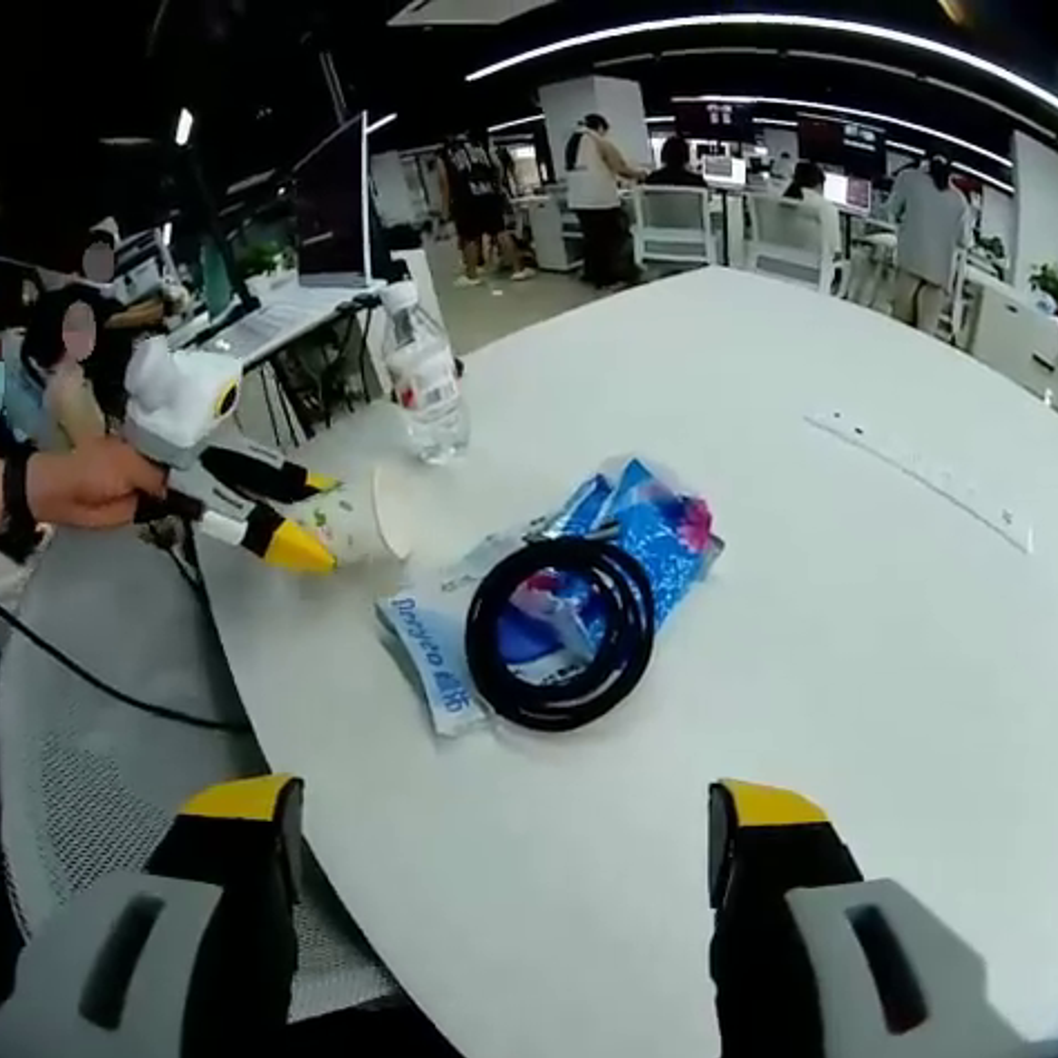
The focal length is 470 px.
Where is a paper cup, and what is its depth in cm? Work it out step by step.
Location: (360, 518)
Edges: (337, 486), (367, 559)
Size in the image = √((367 − 337)² + (559 − 486)²) = 79 px
Real size ≈ 5.4 cm
Depth = focal length × real size / size in the image = 470 × 5.4 / 79 = 32.1 cm
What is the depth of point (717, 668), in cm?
25.5
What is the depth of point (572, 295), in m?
3.009
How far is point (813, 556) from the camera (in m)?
0.291
